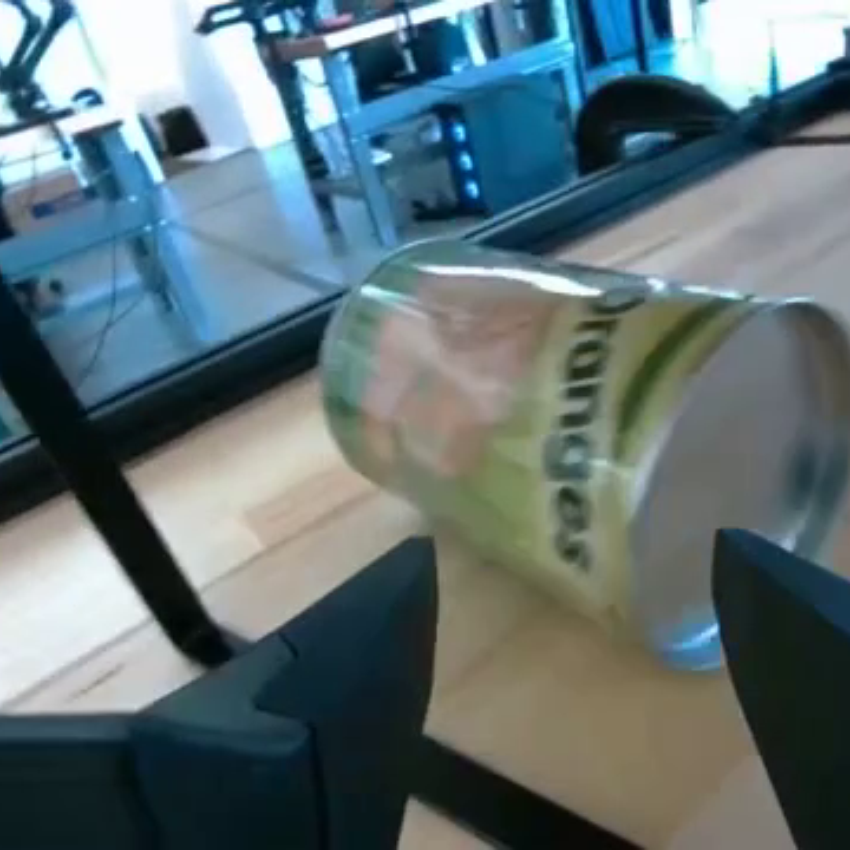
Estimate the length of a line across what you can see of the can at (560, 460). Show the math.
Real size ~ 6.0 cm
Endpoints: (500, 563), (665, 282)
Size in the image = sqrt((665 - 500)**2 + (563 - 282)**2) = 326 px
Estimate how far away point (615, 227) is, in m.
0.366
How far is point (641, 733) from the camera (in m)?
0.137
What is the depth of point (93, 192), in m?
2.733
